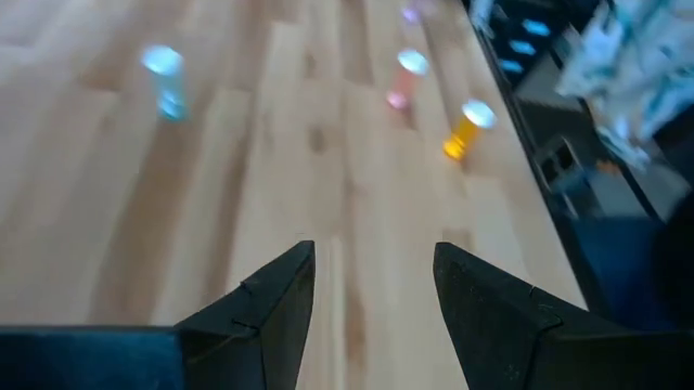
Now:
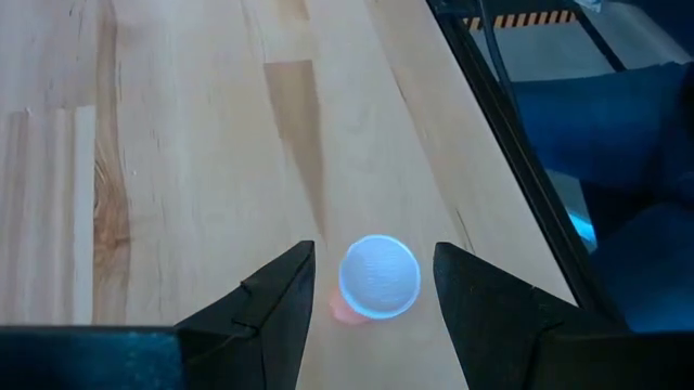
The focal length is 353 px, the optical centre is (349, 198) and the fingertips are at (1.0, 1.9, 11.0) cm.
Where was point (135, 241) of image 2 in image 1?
[367, 341]
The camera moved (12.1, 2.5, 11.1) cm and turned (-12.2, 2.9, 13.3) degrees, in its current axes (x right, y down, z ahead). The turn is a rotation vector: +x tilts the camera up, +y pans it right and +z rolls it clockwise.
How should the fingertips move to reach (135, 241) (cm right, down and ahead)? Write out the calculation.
Same point in image 1: (367, 341)
Lens distortion: small
With the camera's turn undone = (367, 341) rotated by (12.2, -2.9, -13.3) degrees = (371, 254)
Disparity in x = 371 - 135 = 236 px
Pixels from centre = 371 - 349 = 22 px
Depth = (focal length * move right - pixels from centre * move ahead) / disparity = (353 * 12.1 - 22 * 11.1) / 236 = (4271.3 - 244.2) / 236 = 4027.1 / 236 = 17.1 cm
Right of the camera = (x - centre x) * depth / focal length = (135 - 349) * 17.1 / 353 = -10.4 cm
Down from the camera = (y - centre y) * depth / focal length = (241 - 198) * 17.1 / 353 = 2.1 cm
From the fingertips = (right, down, depth) - fingertips = (-10.4, 2.1, 17.1) - (1.0, 1.9, 11.0) = (-11.4, 0.2, 6.1) cm
Would closing now pinch that exact spot? no
